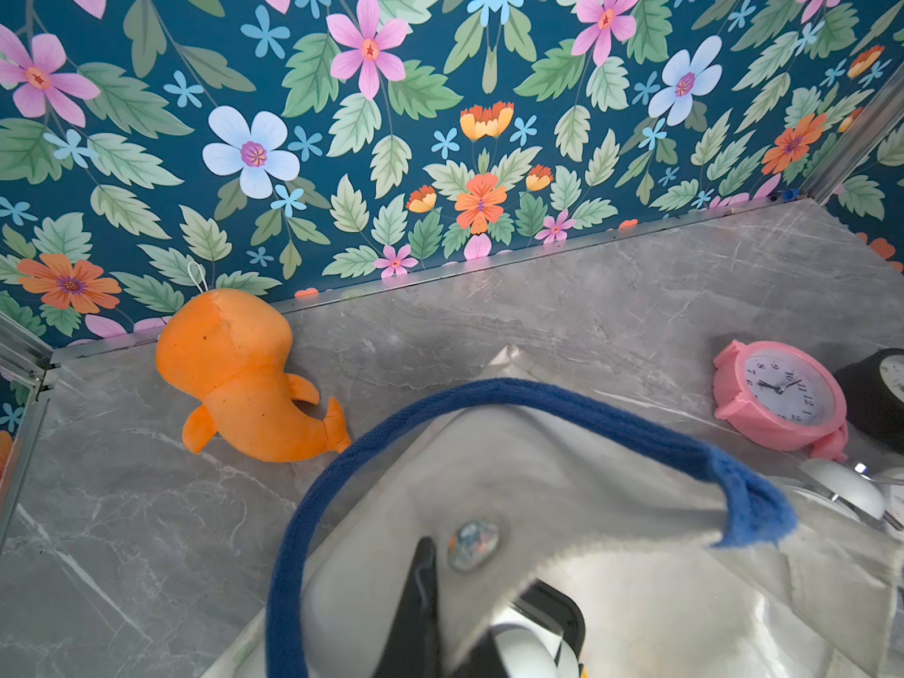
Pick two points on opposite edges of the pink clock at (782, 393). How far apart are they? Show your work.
Actual span: about 11.2 cm
Edge pixels: (772, 448), (792, 346)
Span in pixels = sqrt((792 - 772)^2 + (448 - 346)^2) = 104 px
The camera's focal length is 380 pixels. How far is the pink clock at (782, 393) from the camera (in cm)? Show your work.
Depth = focal length * actual span / span in pixels = 380 * 11.2 / 104 = 40.9 cm
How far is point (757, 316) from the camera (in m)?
0.500
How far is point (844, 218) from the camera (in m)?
0.643
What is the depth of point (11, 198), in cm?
35.9
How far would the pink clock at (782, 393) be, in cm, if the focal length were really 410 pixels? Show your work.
Depth = focal length * actual span / span in pixels = 410 * 11.2 / 104 = 44.2 cm
